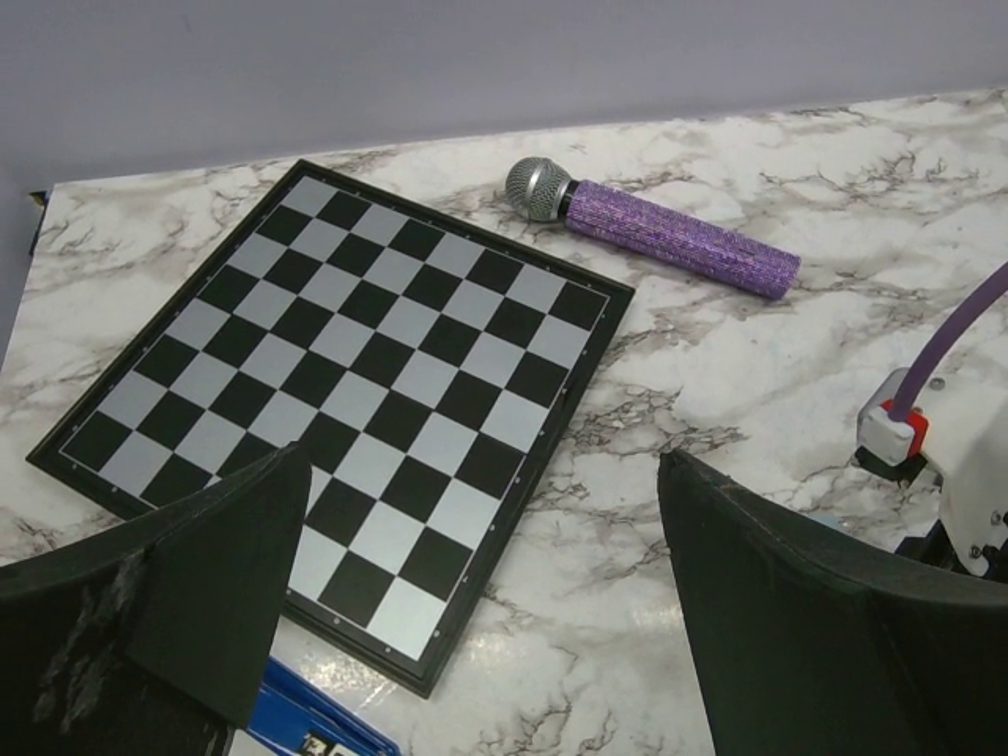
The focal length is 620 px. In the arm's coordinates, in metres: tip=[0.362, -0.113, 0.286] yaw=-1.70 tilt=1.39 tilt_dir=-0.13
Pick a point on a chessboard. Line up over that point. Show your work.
Chessboard: pixel (380, 334)
Going straight down, the gripper lands at: (501, 629)
Error right in the image ≈ -0.091 m
Error up in the image ≈ 0.202 m
Image right, in the arm's axes = (cos(yaw), sin(yaw)) = (cos(-1.70), sin(-1.70)) = (-0.129, -0.992)
Image up, in the arm's axes = (-sin(yaw), cos(yaw)) = (0.992, -0.129)
Move = error right * image right + error up * image up = -0.091 * (-0.129, -0.992) + 0.202 * (0.992, -0.129) = (0.212, 0.064) m
Goal = tip + move = (0.362, -0.113) + (0.212, 0.064) = (0.574, -0.049) m
Distance to move = sqrt(0.212^2 + 0.064^2) = 0.221 m
Lined up before the move (within 0.02 m)? 0.221 >= 0.02, so no
